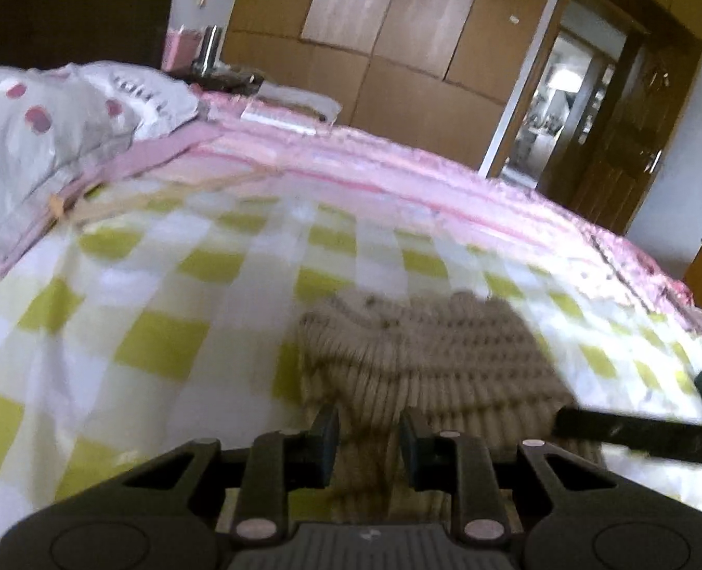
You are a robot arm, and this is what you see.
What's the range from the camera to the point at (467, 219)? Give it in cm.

~69.9 centimeters.

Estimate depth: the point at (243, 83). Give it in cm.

~125.7 centimeters.

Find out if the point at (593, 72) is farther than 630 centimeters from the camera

No.

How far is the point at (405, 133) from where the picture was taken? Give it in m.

~2.136 meters.

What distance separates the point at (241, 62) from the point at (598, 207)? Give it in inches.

~103.4 inches.

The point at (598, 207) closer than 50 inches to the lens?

No.

